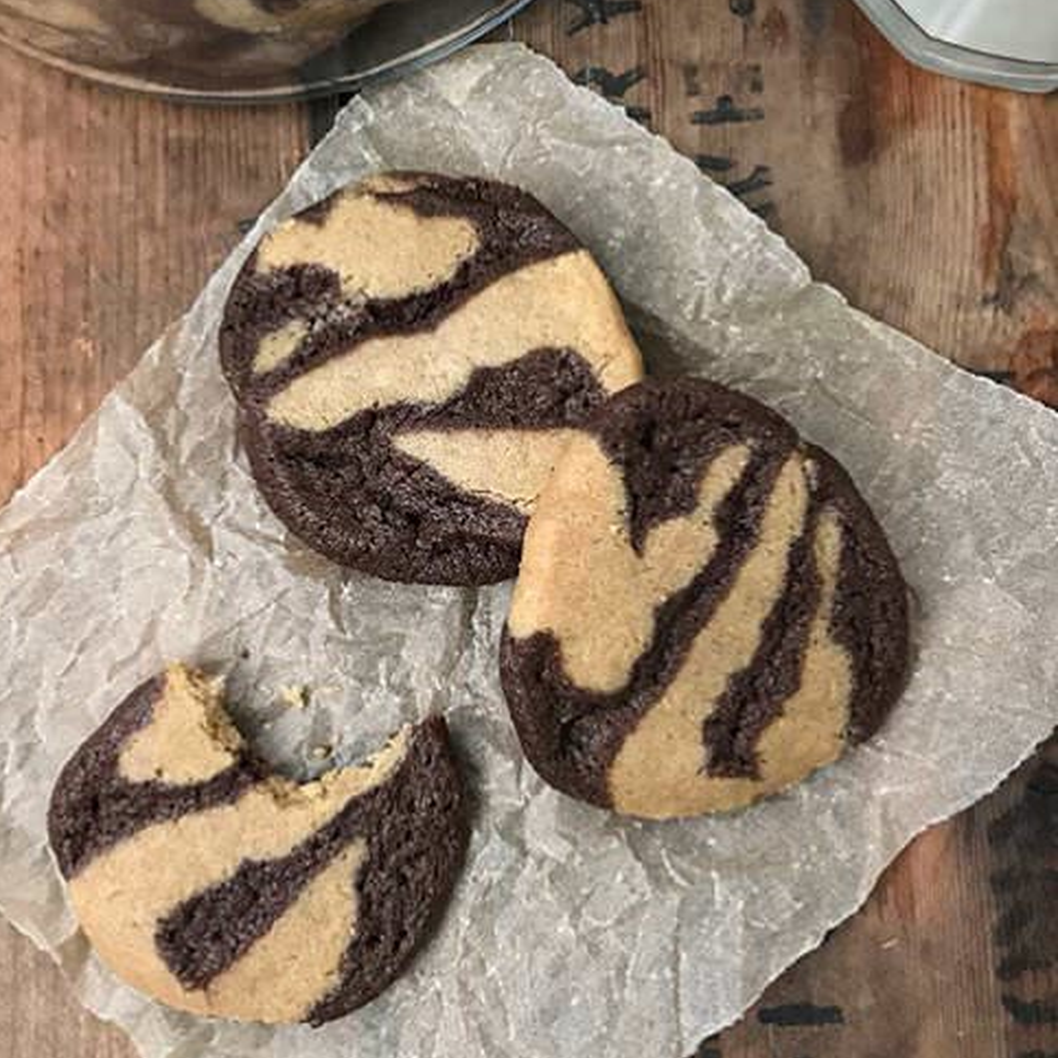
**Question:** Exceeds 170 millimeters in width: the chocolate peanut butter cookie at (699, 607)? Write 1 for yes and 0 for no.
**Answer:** 0

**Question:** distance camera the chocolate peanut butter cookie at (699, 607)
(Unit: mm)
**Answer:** Its depth is about 446 millimeters.

